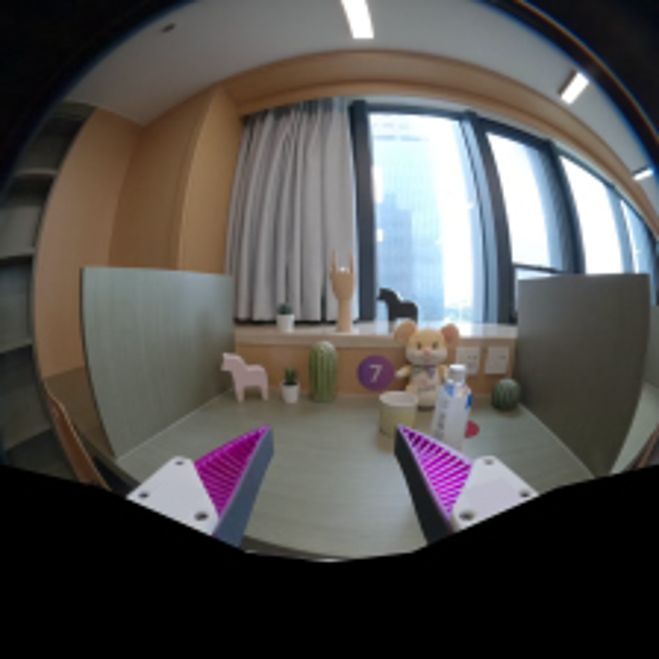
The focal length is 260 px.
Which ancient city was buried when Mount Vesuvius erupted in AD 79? Pompeii
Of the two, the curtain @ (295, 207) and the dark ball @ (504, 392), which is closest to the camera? the dark ball
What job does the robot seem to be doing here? It isn't clear yet, but the open gripper is facing a desk with a cup, a bottle and some ornaments, perhaps before picking something up.
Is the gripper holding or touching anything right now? No, its two jaws are open with nothing between them.
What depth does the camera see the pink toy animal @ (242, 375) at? 29.6 in
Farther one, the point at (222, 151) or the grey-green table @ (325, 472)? the point at (222, 151)
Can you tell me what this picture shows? A wide fisheye view of a partitioned desk by a window, with a plush mouse, a cup, a bottle, cactus-like ornaments and a toy horse beyond an open gripper with magenta-lined jaws.
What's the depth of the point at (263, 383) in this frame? 30.7 in
